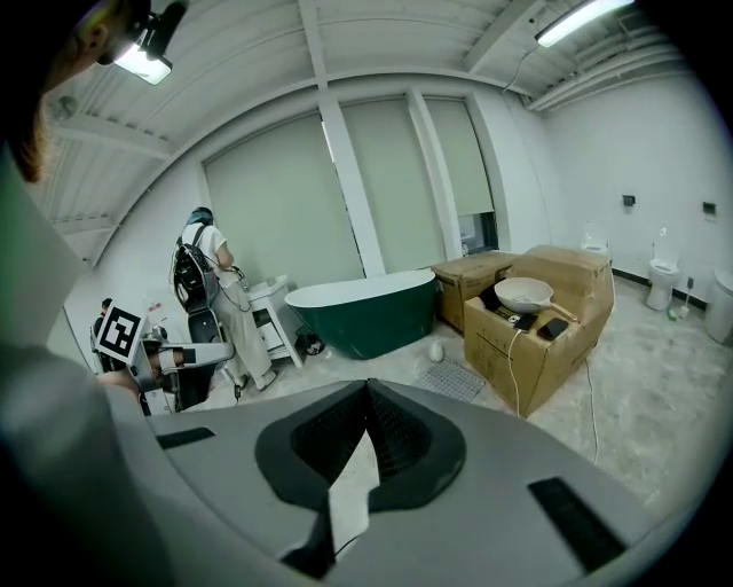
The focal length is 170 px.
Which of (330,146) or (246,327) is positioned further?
(330,146)

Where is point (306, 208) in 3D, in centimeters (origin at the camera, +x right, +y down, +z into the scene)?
(-64.9, -93.2, 166.8)

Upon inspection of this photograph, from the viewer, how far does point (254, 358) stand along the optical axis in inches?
49.32

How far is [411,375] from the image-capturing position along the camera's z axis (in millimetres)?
1120

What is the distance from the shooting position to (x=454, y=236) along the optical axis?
1694 millimetres

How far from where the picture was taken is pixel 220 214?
1561 mm

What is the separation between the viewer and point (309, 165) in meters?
1.534

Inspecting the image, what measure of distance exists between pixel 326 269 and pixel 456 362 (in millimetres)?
1528

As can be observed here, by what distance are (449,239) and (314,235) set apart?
4.831ft

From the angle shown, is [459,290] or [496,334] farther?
[459,290]

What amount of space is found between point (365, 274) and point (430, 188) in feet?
3.958

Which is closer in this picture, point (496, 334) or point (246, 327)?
point (496, 334)

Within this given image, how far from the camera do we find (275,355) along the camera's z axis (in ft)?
4.805

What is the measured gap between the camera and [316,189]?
1.624 m

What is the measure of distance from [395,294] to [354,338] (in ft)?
1.470

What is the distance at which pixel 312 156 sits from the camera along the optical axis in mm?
1504

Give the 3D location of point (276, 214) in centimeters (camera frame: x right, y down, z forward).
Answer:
(-98.5, -87.7, 165.3)

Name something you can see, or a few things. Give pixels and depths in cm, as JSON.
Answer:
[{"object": "bath mat", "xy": [456, 378], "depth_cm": 97.2}, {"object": "person", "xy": [237, 322], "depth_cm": 112.6}]
